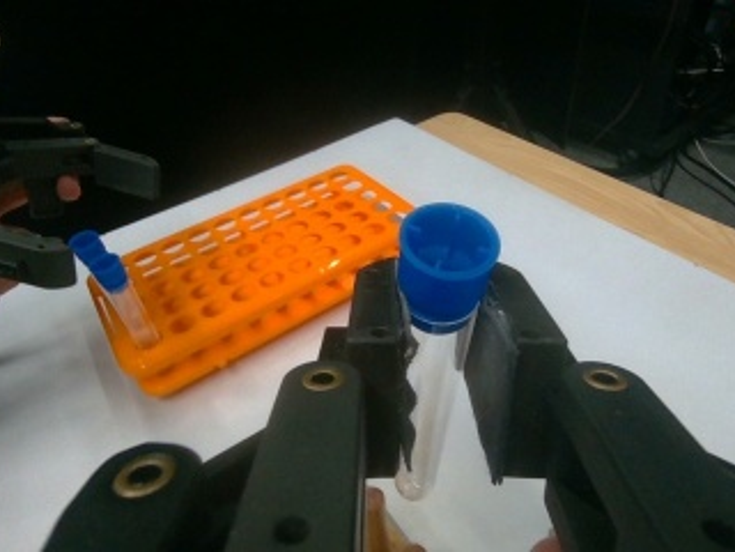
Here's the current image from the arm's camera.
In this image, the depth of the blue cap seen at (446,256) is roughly 2.9 inches.
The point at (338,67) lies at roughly 50.4 inches from the camera.
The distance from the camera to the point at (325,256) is 14.9 inches.
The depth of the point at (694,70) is 60.0 inches.
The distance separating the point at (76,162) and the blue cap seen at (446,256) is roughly 12.1 inches.
